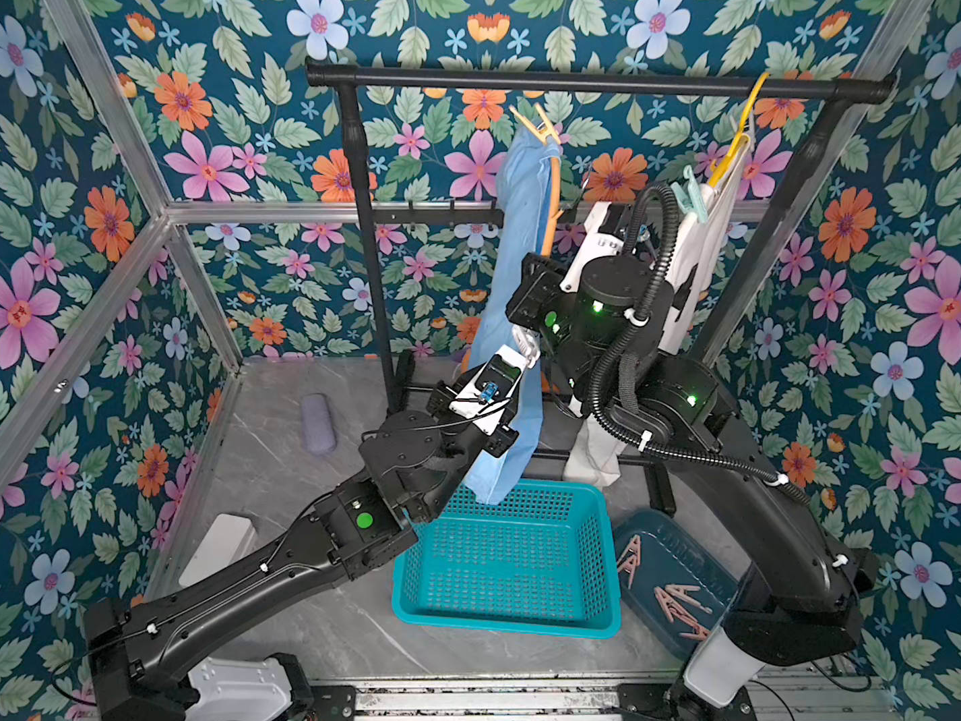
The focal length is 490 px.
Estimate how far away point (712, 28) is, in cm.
73.4
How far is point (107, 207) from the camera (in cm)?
81.8
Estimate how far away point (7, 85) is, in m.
0.639
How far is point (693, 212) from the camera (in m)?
0.571
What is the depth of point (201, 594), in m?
0.424
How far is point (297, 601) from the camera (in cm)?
45.1
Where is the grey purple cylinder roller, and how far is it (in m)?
(314, 407), 1.106 m
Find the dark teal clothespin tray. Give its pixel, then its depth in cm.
(666, 570), 89.0 cm
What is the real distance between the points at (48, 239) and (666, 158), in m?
1.001
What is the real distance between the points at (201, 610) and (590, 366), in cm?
38.0
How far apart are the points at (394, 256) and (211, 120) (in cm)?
39.2
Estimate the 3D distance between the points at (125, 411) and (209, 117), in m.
0.523
